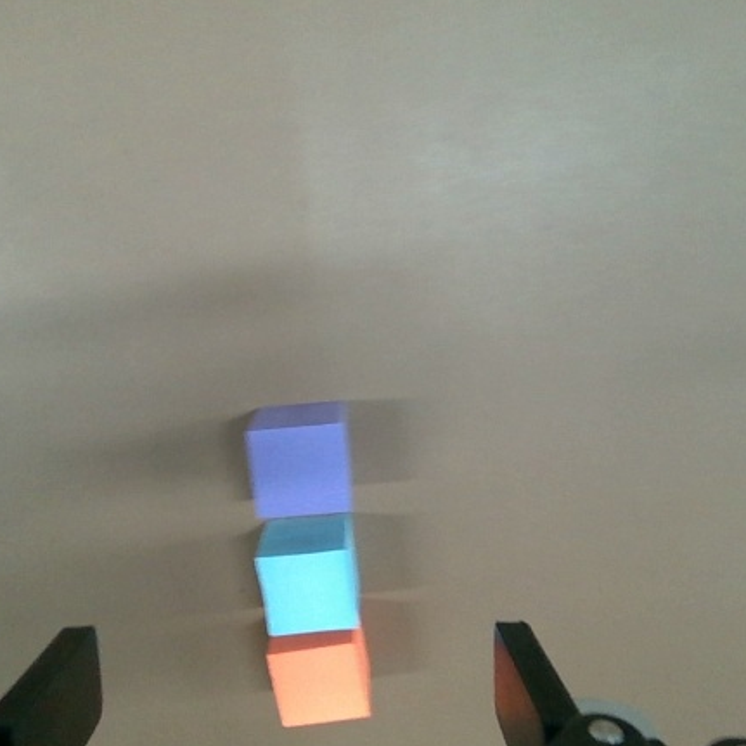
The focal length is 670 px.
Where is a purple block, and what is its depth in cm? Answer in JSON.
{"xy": [296, 443], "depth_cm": 42.2}
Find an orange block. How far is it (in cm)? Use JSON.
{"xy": [321, 674], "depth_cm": 46.6}
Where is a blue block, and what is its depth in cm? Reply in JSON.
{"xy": [305, 559], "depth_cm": 45.2}
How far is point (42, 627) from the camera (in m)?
0.531
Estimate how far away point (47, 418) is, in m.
0.486
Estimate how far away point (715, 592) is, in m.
0.505
